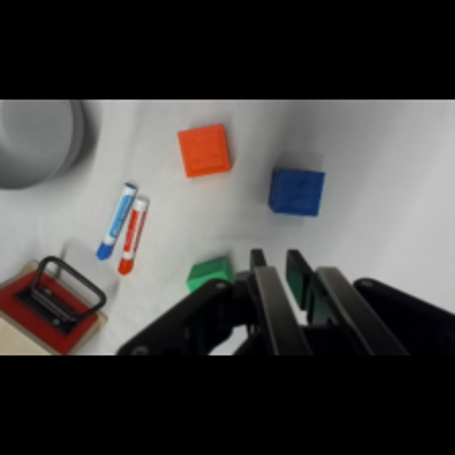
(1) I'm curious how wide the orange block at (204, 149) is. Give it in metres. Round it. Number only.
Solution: 0.05
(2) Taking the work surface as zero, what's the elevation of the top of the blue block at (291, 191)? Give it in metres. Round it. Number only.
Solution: 0.05
